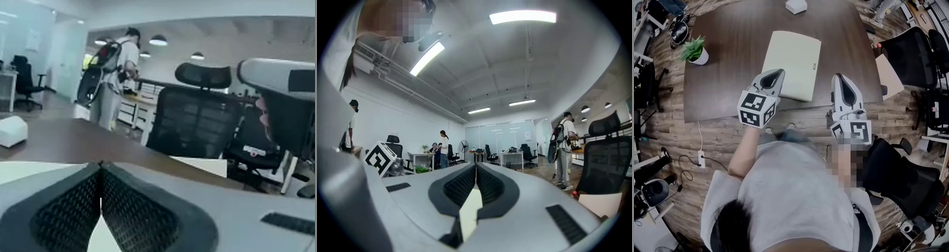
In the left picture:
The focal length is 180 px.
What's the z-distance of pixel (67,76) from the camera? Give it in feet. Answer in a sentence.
It's about 15.5 ft away.

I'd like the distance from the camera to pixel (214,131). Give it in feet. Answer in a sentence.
It's 3.6 ft away.

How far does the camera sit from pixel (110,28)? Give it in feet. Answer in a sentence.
It's roughly 12.5 ft from the lens.

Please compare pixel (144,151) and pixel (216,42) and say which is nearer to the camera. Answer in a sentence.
It looks like pixel (144,151) is nearer.

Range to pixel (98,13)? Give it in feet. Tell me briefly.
Around 12.7 ft.

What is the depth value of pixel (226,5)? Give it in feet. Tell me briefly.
Depth: 8.0 ft.

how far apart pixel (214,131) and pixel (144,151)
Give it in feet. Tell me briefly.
Close to 1.7 ft.

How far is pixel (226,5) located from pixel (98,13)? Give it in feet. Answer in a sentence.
It comes to 10.3 ft.

